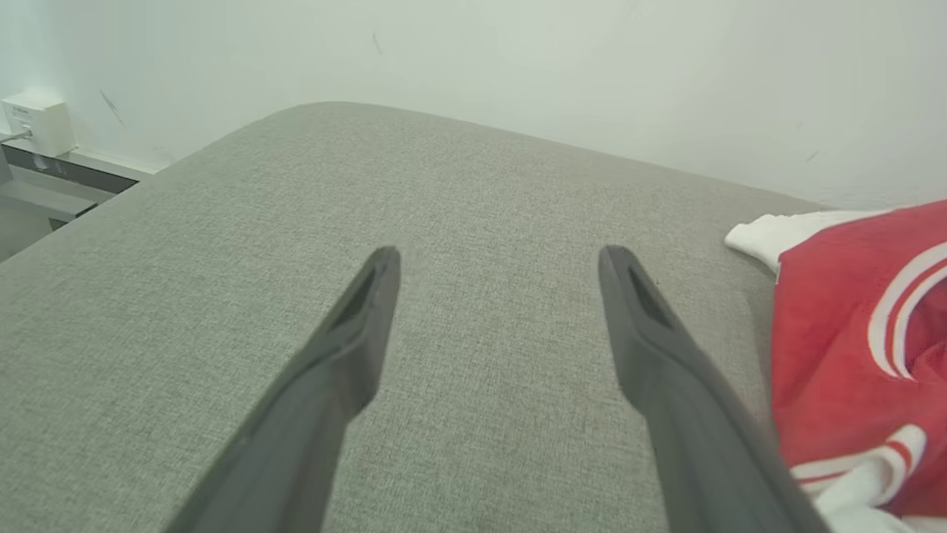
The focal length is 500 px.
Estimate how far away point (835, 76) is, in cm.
56.4
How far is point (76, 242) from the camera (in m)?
0.283
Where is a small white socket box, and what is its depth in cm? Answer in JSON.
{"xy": [38, 121], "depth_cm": 77.6}
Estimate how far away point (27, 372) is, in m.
0.210
